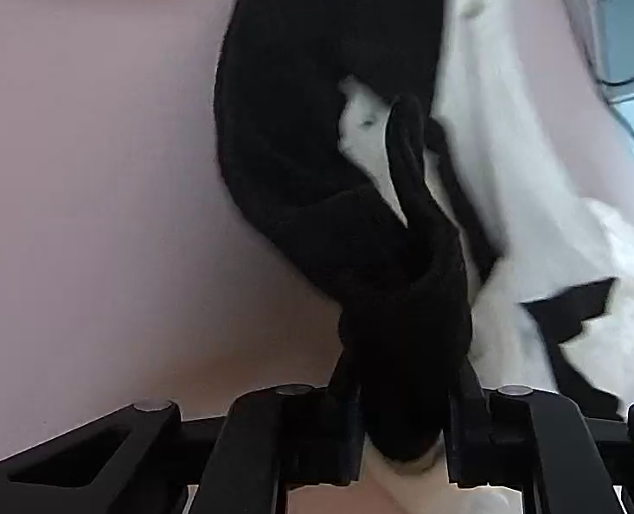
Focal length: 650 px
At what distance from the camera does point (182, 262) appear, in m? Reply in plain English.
Looking through the camera, point (182, 262) is about 0.17 m away.
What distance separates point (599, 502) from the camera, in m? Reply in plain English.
Point (599, 502) appears at a camera distance of 0.07 m.
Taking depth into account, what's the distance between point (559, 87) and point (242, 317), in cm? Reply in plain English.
A straight line from point (559, 87) to point (242, 317) would be 36 cm long.
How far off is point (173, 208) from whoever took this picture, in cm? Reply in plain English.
From where the picture was taken, point (173, 208) is about 17 cm away.
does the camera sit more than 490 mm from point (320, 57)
No
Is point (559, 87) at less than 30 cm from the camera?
No
